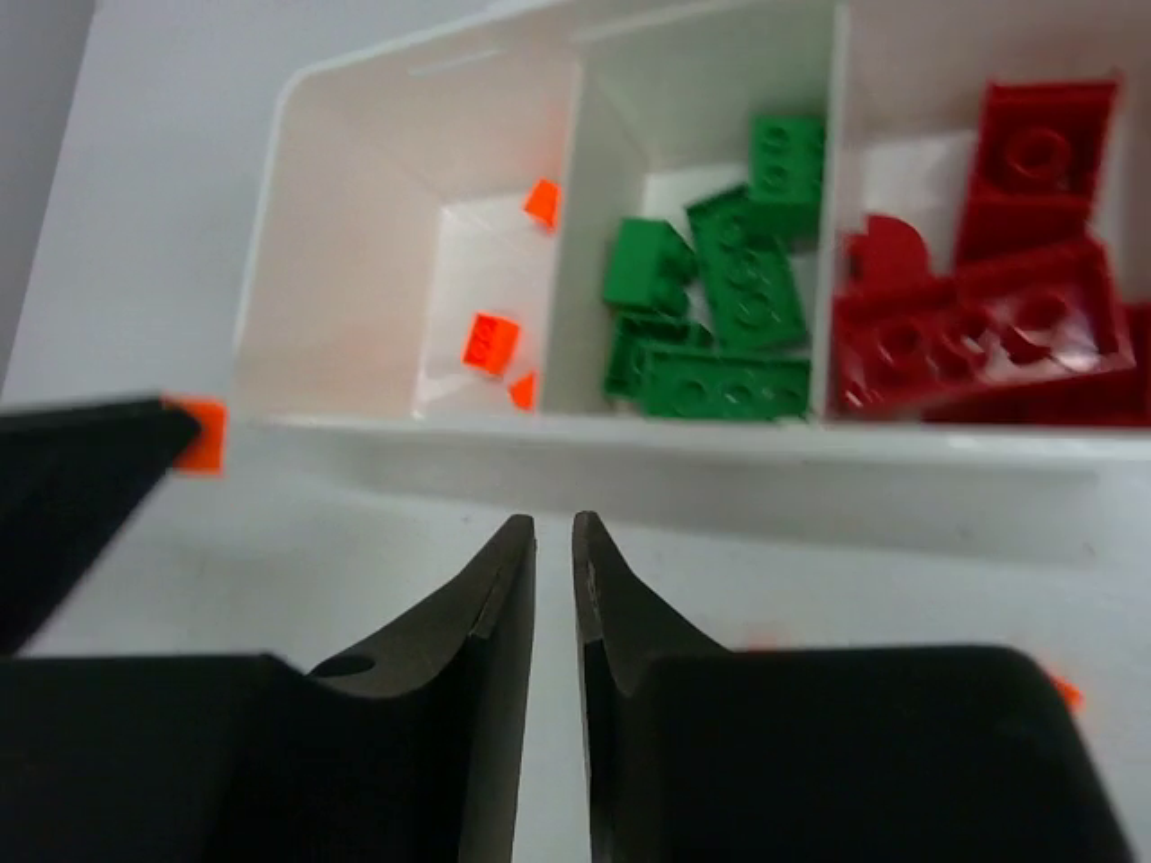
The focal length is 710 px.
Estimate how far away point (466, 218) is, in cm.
34.2
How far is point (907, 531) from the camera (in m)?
0.233
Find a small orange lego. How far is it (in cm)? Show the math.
Position in the image: (493, 337)
Opposite edges: (482, 369), (499, 318)
Span in pixels = √((499 - 482)² + (369 - 318)²) = 54 px
Real span ≈ 2.3 cm
Depth = focal length × real span / span in pixels = 710 × 2.3 / 54 = 30.2 cm
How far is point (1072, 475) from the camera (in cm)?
21.4
